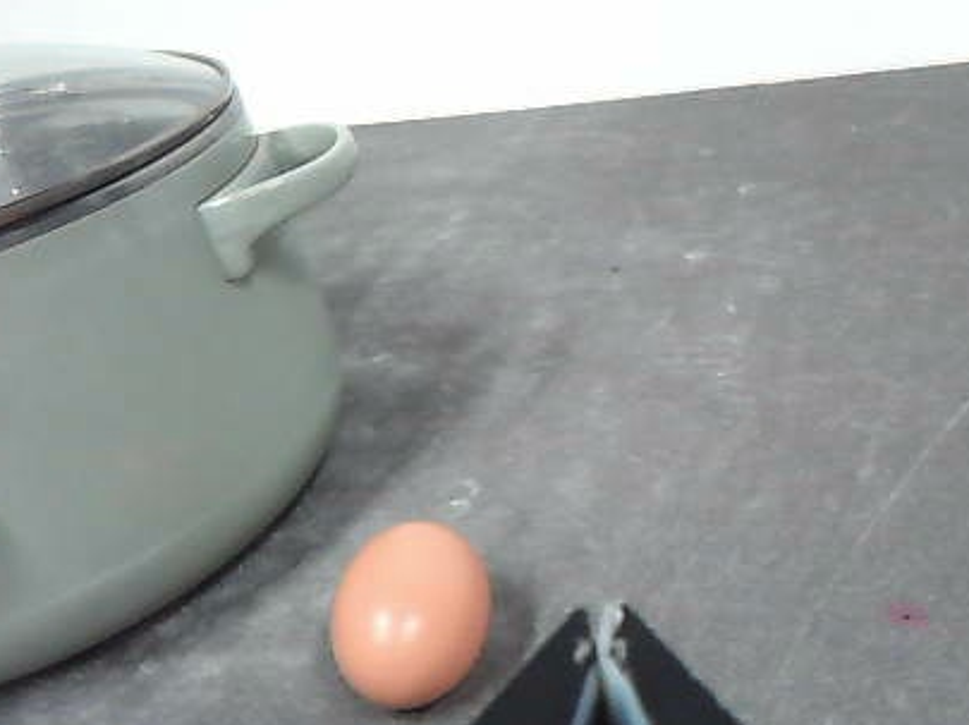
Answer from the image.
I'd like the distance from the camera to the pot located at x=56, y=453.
It's 29.1 centimeters away.
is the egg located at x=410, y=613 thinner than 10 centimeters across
Yes.
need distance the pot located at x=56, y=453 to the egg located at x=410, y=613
About 10.5 centimeters.
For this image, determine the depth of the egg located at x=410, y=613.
About 28.2 centimeters.
